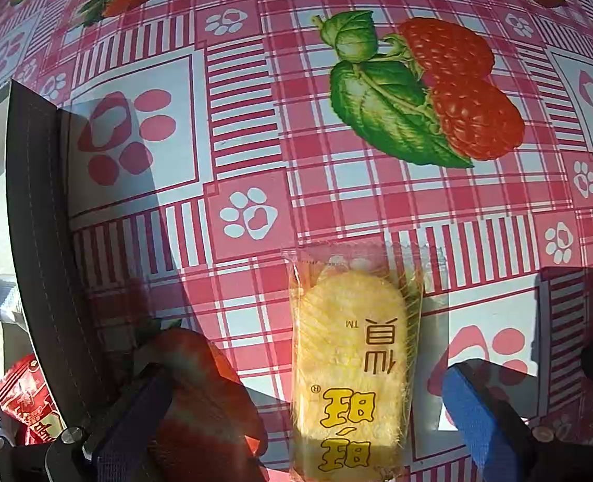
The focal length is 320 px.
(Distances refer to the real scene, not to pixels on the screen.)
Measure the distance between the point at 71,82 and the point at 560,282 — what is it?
252 mm

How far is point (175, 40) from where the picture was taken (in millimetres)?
121

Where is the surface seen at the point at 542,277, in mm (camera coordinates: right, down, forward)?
(102, 12, 105)

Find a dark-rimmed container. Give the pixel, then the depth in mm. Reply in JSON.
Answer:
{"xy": [38, 232], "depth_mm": 91}

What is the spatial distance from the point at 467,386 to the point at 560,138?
0.124 m

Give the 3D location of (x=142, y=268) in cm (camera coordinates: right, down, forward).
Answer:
(-5.8, 0.9, 11.1)

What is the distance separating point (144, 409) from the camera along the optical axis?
0.082 metres

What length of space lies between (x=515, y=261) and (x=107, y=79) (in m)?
0.195

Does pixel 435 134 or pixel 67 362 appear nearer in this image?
pixel 67 362

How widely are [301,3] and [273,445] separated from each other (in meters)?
0.189

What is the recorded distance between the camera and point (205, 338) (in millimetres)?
108

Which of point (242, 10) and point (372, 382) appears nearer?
point (372, 382)

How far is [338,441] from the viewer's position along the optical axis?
89 millimetres

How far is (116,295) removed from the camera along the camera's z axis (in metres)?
0.110

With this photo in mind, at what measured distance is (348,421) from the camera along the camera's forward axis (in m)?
0.090

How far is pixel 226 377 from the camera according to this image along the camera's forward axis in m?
0.106

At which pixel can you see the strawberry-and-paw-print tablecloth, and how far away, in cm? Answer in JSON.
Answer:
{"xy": [262, 75], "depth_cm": 11.7}

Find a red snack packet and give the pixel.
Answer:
(28,404)

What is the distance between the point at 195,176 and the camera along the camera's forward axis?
11.3cm

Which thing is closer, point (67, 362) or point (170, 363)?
point (67, 362)
